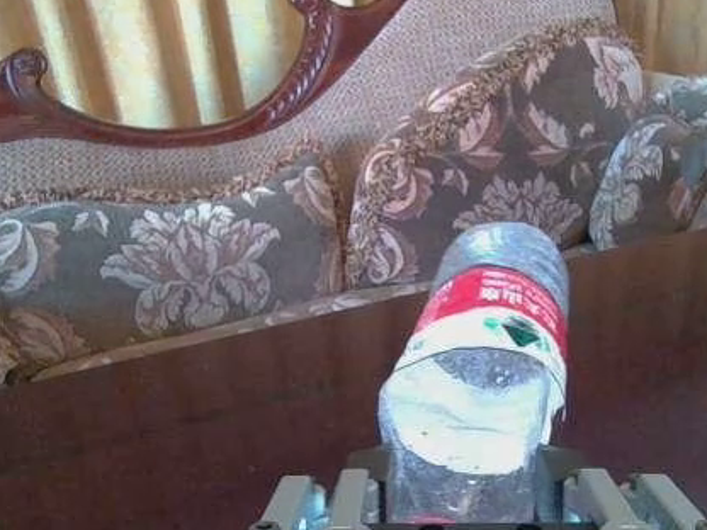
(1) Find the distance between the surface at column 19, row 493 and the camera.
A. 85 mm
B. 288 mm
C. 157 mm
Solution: B.
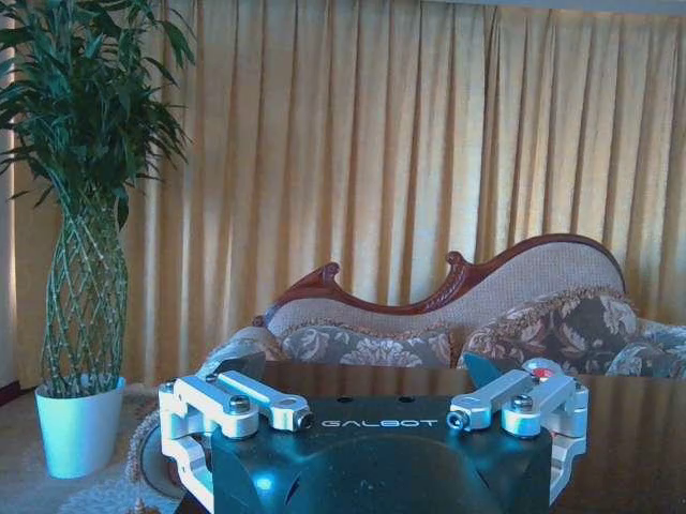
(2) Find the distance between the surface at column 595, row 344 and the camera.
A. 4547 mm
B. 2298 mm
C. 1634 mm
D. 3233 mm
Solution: C.
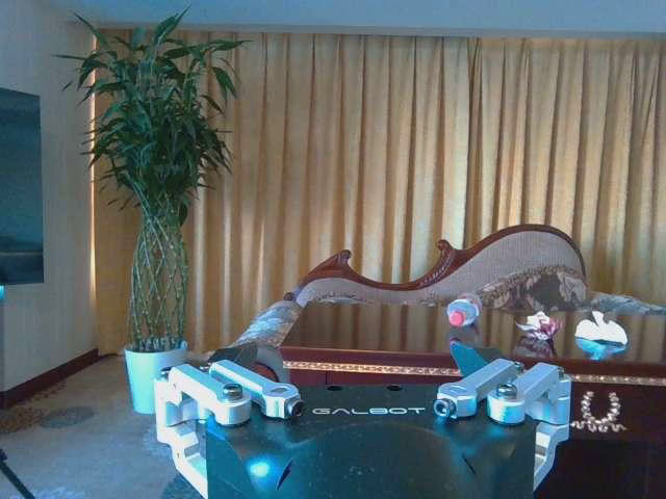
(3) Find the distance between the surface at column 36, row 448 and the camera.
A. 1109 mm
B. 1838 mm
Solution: B.
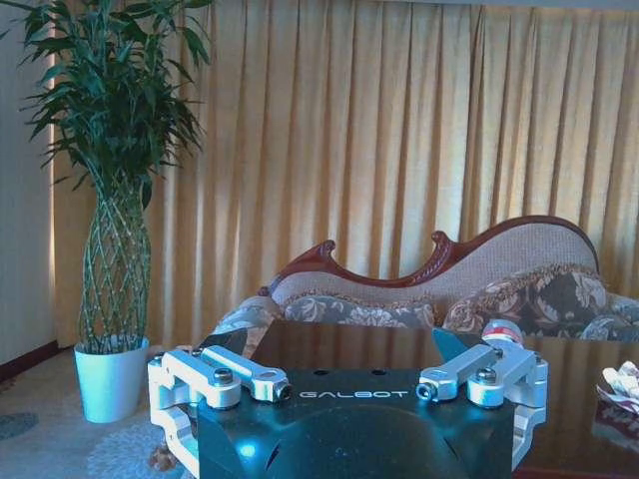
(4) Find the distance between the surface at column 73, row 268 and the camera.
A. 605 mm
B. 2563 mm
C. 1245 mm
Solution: B.
